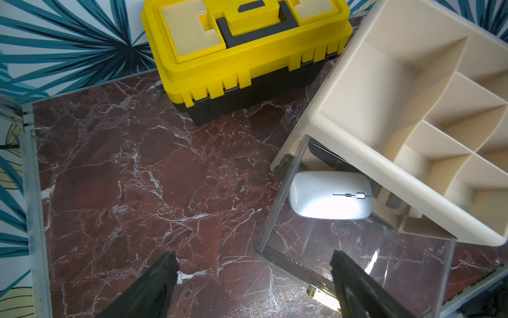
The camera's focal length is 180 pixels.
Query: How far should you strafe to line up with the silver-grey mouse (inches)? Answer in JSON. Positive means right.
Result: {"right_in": 3.5}
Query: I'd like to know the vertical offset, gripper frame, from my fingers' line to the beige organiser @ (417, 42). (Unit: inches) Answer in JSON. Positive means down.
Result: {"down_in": -4.3}
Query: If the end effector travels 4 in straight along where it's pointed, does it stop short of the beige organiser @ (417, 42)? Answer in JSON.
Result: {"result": true}
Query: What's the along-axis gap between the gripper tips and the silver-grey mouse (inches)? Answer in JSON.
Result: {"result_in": 4.4}
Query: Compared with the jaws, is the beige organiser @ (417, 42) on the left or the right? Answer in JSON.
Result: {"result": "right"}
